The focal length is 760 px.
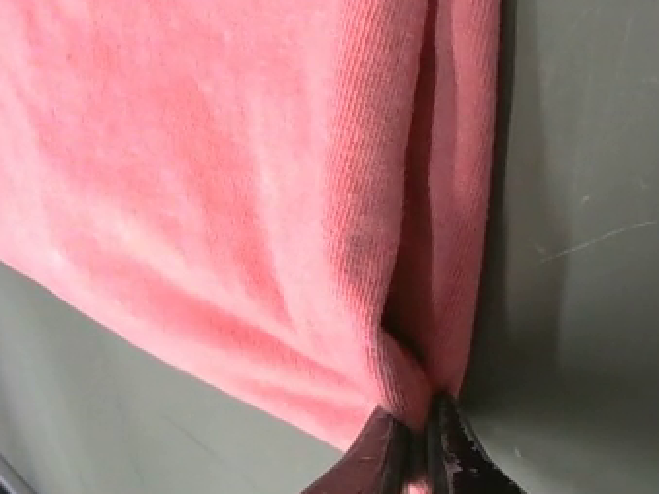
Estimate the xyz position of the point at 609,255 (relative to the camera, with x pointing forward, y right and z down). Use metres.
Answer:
(0.106, 0.040, 0.001)

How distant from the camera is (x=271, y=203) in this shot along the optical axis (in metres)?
0.143

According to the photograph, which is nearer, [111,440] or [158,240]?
[158,240]

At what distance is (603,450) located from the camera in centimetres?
11.9

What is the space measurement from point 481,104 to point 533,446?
6.3cm

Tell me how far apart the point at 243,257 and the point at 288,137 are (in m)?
0.030

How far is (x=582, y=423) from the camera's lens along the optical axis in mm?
121

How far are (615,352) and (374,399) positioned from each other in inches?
1.73

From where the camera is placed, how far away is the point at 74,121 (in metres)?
0.182

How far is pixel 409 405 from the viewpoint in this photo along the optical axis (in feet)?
0.418

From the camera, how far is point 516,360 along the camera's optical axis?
12.8cm

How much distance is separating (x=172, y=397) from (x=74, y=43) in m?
0.128

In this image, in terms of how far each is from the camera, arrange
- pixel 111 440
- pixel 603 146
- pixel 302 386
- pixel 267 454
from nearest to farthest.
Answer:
pixel 603 146, pixel 302 386, pixel 267 454, pixel 111 440

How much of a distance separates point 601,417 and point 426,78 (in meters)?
0.060

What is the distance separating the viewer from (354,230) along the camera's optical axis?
11.8 centimetres

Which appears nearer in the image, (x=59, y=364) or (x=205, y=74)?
(x=205, y=74)

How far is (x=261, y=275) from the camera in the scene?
0.152m

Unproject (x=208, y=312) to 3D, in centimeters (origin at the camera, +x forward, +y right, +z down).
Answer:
(17.1, -2.6, 1.5)

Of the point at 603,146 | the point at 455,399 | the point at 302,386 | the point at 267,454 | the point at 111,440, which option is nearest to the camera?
the point at 603,146

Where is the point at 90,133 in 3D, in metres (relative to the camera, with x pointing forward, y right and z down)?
(0.179, -0.052, -0.025)

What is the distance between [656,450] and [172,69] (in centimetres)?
11.2

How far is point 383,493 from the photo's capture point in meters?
0.093

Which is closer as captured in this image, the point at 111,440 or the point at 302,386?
the point at 302,386
